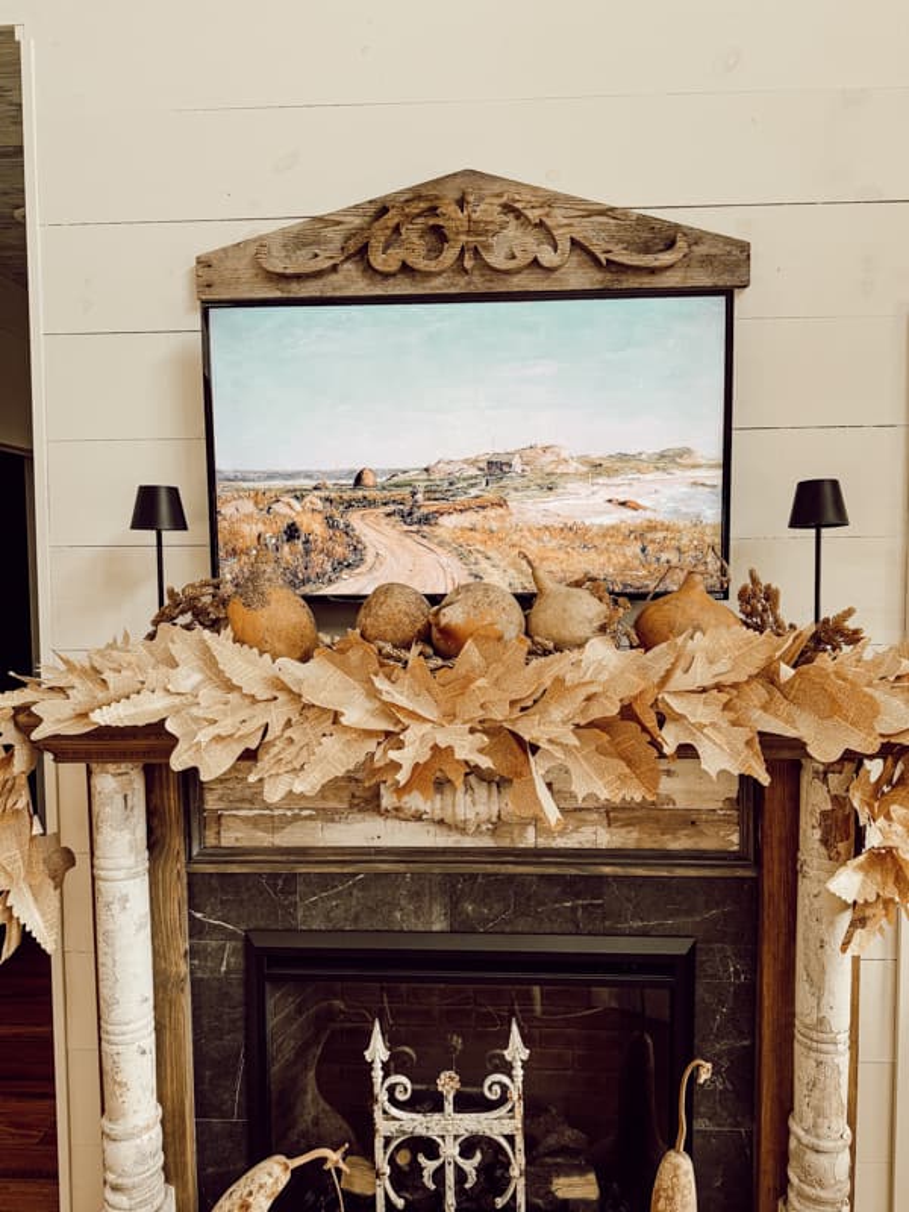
When the dried gourd at pixel <271, 615> and the painting frame at pixel <474, 484> are compared by camera distance, the farther is the painting frame.
Out of the carved wood pediment at pixel <470, 247> and the tan gourd at pixel <682, 614>, the one further from the camera is the carved wood pediment.
The camera is separated from the black table lamp at pixel <817, 517> by 177 cm.
The straight-line distance between the carved wood pediment at pixel <470, 247> and the black table lamp at pixel <817, 517> is 84 cm.
